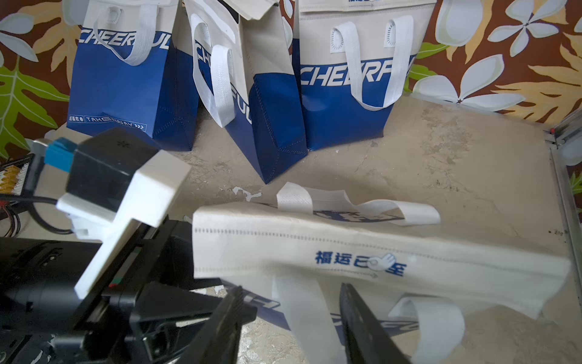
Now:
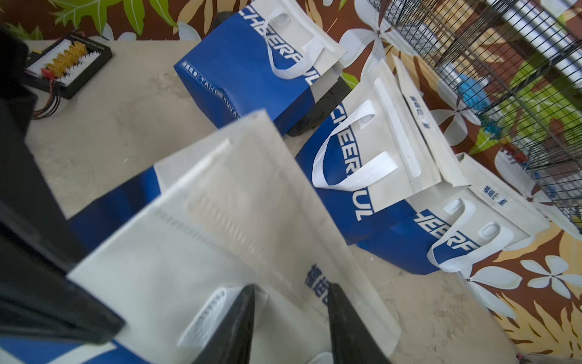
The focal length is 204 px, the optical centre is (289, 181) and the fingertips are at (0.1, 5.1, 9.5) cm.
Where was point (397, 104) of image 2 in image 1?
out of view
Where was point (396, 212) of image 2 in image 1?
[285, 90]
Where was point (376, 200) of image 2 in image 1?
[242, 93]
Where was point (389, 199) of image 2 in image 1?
[243, 82]
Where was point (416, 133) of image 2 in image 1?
[219, 5]
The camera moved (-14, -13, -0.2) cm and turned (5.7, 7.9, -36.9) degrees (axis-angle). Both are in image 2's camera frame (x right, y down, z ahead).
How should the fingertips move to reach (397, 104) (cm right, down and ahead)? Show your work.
In image 1: out of view, so can't triangulate
Depth ~ 26.7 cm
Right of the camera ~ 14.2 cm
Down from the camera ~ -9.4 cm
Offset = (right, down, depth) - fingertips = (14.2, -9.4, 26.7) - (0.1, 5.1, 9.5) = (14.1, -14.5, 17.2) cm
Would closing now pinch that exact spot? no
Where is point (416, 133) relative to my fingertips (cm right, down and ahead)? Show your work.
In image 1: (219, 5)
Lens distortion: small
Corrected for the turn = (219, 5) rotated by (-5.7, -7.9, 36.9) degrees = (304, 20)
Parallax in y = 20 - 133 = -113 px
Pixels from centre = 20 - 181 = -161 px
Depth = (focal length * move down - pixels from centre * move ahead) / parallax = (204 * (-13) - (-161) * (-0.2)) / (-113) = (-2652 - 32.2) / (-113) = -2684.2 / (-113) = 23.8 cm
Right of the camera ~ 14.8 cm
Down from the camera ~ -5.2 cm
Offset = (right, down, depth) - fingertips = (14.8, -5.2, 23.8) - (0.1, 5.1, 9.5) = (14.7, -10.3, 14.3) cm
Would closing now pinch that exact spot? no
